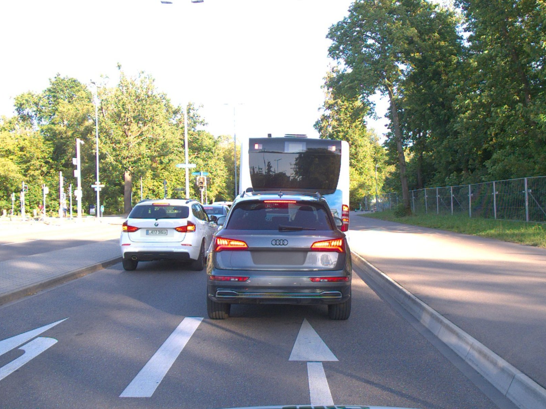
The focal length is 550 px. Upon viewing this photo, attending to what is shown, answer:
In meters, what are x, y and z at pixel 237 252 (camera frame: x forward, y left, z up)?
(6.64, 0.42, -0.54)

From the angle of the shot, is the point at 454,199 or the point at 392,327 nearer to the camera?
the point at 392,327

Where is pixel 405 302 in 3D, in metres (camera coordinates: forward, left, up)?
(8.35, -2.02, -1.42)

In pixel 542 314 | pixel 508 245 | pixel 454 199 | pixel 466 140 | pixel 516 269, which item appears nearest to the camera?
pixel 542 314

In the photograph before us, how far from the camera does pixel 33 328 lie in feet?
22.5

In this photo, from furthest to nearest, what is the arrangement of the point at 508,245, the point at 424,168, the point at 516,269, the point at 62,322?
the point at 424,168 > the point at 508,245 > the point at 516,269 > the point at 62,322

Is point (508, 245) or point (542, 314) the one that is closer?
point (542, 314)

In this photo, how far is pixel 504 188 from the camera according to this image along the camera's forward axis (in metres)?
27.7

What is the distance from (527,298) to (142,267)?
312 inches

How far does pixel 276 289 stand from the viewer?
6.48 m

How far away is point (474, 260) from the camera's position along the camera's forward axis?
39.0 feet

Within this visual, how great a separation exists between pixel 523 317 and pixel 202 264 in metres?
7.43

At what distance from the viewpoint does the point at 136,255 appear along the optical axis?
11.6m

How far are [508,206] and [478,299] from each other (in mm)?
22492

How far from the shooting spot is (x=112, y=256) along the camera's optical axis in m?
14.4

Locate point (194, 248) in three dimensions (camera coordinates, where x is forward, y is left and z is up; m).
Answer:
(11.76, 1.67, -0.90)

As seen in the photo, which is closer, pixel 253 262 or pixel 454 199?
pixel 253 262

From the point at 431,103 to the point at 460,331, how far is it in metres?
36.6

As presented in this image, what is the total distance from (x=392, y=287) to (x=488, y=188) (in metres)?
21.6

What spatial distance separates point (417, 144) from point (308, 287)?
1627 inches

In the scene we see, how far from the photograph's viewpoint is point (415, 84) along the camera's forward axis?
149 ft

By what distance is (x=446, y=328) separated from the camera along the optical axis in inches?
246

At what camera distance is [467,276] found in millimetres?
9577
